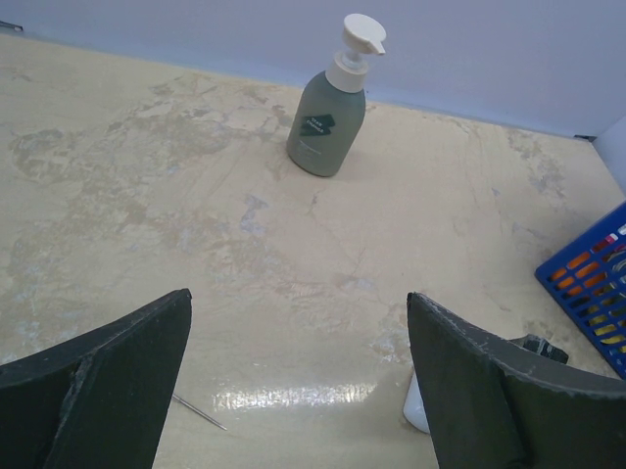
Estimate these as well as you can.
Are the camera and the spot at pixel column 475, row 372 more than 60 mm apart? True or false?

True.

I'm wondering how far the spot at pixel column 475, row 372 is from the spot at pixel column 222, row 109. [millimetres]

553 mm.

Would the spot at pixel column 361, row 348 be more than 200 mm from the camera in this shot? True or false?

True.

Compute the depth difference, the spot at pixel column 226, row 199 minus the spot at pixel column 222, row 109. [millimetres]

-81 mm.

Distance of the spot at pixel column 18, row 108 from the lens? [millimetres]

469 mm.

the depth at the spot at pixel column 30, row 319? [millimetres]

354 mm.

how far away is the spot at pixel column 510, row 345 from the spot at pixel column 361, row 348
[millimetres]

353 mm.

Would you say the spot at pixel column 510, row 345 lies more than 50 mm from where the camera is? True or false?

True.

